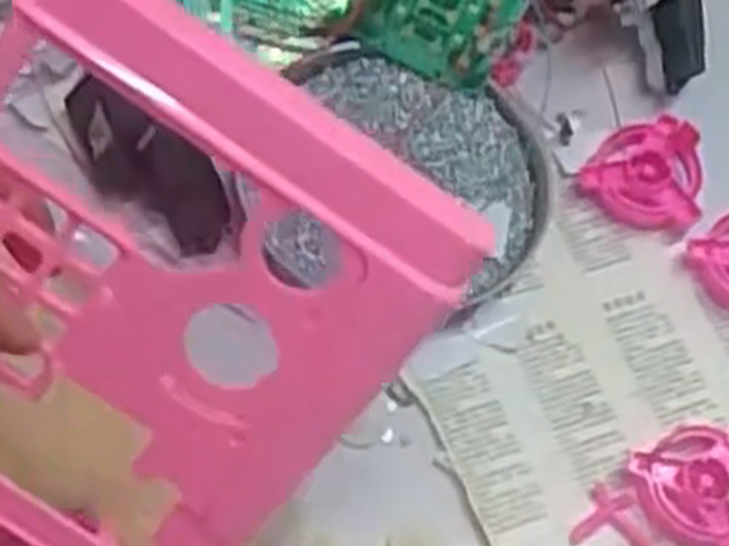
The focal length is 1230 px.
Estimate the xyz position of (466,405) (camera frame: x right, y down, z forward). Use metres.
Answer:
(0.042, 0.055, 0.507)

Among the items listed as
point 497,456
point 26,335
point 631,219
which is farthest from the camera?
point 631,219

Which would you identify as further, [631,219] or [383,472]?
[631,219]

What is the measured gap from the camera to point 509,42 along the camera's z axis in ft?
1.856

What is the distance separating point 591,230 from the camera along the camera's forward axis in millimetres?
558

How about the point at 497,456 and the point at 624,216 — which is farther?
the point at 624,216

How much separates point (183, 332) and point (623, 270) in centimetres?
27.9

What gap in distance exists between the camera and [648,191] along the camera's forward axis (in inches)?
21.93

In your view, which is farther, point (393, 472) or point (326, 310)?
point (393, 472)

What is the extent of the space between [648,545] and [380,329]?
228 mm

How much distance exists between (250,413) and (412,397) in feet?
0.605

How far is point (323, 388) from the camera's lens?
1.063ft

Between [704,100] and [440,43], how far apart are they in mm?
153

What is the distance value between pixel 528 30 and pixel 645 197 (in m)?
0.095

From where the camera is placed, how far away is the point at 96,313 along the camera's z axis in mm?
326

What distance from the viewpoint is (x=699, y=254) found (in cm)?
54.6

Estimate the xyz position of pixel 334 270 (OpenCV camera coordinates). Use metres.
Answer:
(-0.008, -0.001, 0.304)

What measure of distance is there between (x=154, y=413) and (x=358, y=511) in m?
0.177

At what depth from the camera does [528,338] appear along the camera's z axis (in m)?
0.529

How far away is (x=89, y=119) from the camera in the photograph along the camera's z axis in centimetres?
53.8

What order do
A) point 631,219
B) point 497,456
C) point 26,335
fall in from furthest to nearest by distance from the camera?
point 631,219 → point 497,456 → point 26,335

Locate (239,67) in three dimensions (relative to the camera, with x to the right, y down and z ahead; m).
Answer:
(-0.030, -0.048, 0.288)

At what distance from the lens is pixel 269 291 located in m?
0.310
